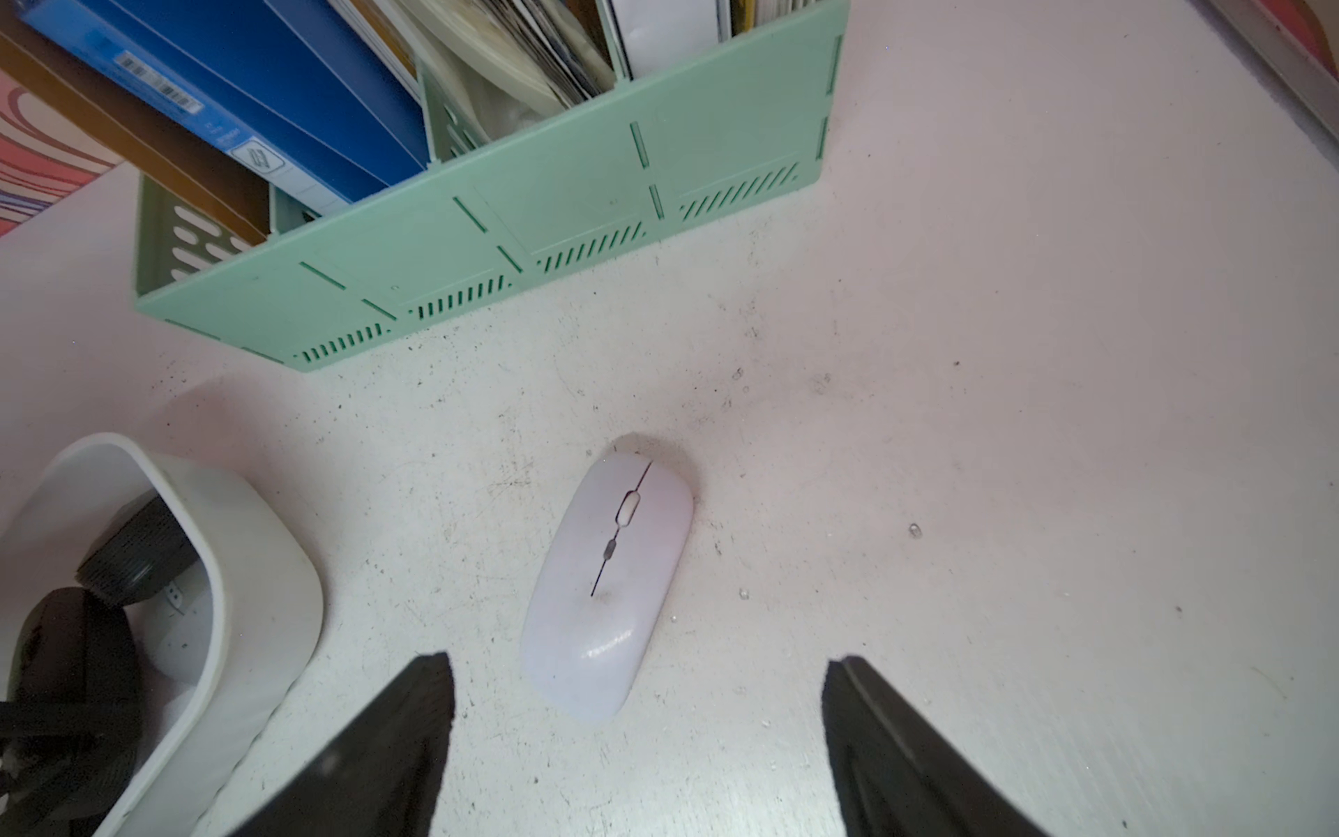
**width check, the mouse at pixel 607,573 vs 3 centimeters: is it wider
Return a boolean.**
True

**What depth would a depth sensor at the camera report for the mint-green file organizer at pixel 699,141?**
It's 20.4 centimeters away.

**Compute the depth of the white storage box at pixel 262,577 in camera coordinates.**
It's about 22.5 centimeters away.

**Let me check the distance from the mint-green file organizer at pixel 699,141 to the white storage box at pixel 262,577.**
About 27.8 centimeters.

